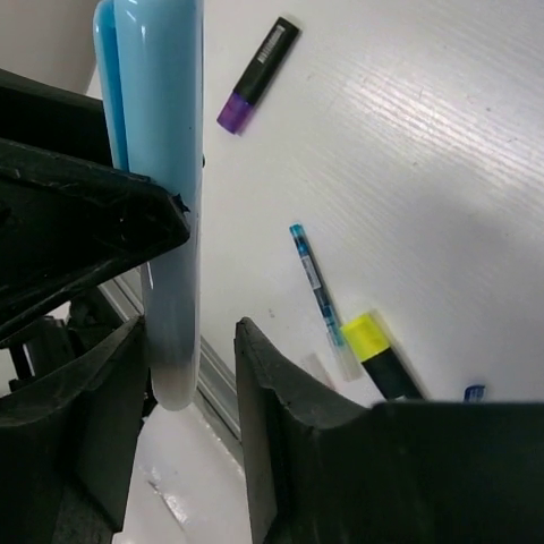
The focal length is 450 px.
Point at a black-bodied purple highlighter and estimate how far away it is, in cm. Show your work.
Location: (260, 73)
Edges: (226, 128), (289, 22)
Span in the image = sqrt((289 - 226)**2 + (128 - 22)**2) = 123 px
Actual span ~ 10.4 cm
Depth = focal length * actual span / span in the image = 450 * 10.4 / 123 = 38.0 cm
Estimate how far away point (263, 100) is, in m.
0.410
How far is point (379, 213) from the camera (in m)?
0.349
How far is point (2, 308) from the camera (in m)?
0.100
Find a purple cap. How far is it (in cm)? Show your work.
Location: (237, 110)
Edges: (226, 129), (243, 99)
Span in the image = sqrt((243 - 226)**2 + (129 - 99)**2) = 34 px
Actual span ~ 3.1 cm
Depth = focal length * actual span / span in the image = 450 * 3.1 / 34 = 41.0 cm
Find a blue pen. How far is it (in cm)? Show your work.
Location: (350, 368)
Edges: (294, 224), (354, 378)
Span in the image = sqrt((354 - 294)**2 + (378 - 224)**2) = 165 px
Actual span ~ 14.1 cm
Depth = focal length * actual span / span in the image = 450 * 14.1 / 165 = 38.5 cm
